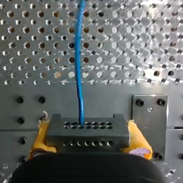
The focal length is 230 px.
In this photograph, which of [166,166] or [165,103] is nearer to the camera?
[165,103]

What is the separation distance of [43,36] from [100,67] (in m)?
0.088

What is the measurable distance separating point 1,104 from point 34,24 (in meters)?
0.120

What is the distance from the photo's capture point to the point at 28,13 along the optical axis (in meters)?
0.307

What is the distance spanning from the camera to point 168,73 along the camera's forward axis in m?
0.335

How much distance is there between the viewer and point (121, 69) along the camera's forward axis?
32.5cm

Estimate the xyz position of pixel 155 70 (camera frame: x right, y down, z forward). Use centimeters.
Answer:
(9.1, -2.9, 32.8)

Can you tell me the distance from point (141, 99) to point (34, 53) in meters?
0.163

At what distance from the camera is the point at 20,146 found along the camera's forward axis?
1.091 ft

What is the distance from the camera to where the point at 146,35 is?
319 millimetres

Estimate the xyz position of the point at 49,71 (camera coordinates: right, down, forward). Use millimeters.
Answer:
(-59, -28, 319)

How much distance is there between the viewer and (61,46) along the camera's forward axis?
1.034 ft

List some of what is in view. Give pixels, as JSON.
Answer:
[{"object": "grey connector", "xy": [88, 134]}, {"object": "blue cable", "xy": [78, 68]}]

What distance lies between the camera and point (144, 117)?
1.088ft

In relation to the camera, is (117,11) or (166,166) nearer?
(117,11)

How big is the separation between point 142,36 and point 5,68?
7.60 inches

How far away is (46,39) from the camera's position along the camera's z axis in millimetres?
313

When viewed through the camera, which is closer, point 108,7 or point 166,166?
point 108,7
